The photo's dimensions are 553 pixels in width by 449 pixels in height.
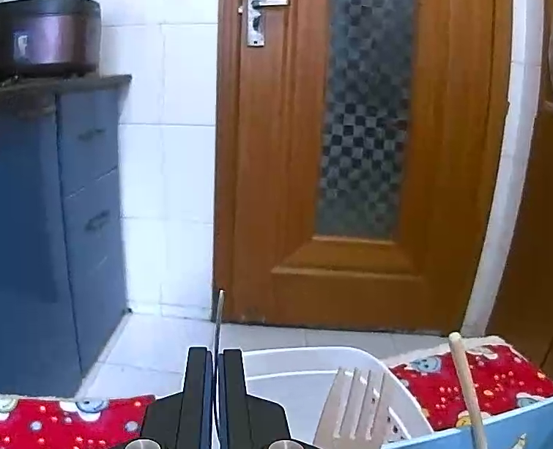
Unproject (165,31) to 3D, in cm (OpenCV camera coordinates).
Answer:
(-30.4, -55.7, 118.4)

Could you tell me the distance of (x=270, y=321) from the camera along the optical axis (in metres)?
1.459

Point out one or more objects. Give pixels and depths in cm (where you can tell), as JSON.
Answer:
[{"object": "wooden door", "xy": [368, 35], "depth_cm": 118.1}, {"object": "metal fork", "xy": [221, 310]}]

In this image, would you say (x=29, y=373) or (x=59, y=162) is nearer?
(x=29, y=373)

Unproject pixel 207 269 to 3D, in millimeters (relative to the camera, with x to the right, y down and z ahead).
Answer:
(-220, 145, 1434)

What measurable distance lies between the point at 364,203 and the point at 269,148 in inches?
12.95

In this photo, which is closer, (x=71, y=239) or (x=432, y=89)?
(x=71, y=239)

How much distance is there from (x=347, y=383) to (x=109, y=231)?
123.0cm

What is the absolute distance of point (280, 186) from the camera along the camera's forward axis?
131.0 centimetres

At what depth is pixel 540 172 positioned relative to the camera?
109.4 cm

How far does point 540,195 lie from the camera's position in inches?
42.75

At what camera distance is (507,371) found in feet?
1.263

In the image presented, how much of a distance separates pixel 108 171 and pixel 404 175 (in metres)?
0.859

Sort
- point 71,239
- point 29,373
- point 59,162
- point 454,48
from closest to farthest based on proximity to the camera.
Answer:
1. point 29,373
2. point 59,162
3. point 71,239
4. point 454,48

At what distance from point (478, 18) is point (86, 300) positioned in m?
1.373

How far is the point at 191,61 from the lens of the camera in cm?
121.7

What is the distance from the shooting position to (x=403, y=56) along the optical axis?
1.200 meters

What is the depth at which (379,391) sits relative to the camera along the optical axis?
0.141 m
